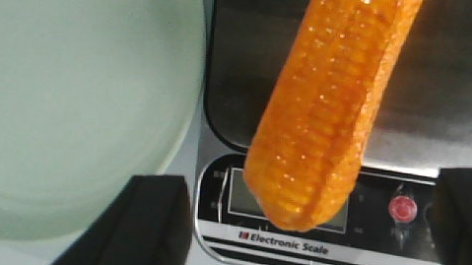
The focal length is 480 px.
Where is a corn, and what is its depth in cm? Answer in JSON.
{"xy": [305, 153], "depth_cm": 16.3}
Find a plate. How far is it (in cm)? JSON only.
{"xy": [96, 8], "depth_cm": 25.0}
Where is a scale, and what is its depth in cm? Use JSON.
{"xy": [463, 105], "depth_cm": 19.4}
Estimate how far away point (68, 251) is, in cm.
8.0
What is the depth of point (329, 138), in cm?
16.2
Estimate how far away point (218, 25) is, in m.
0.207
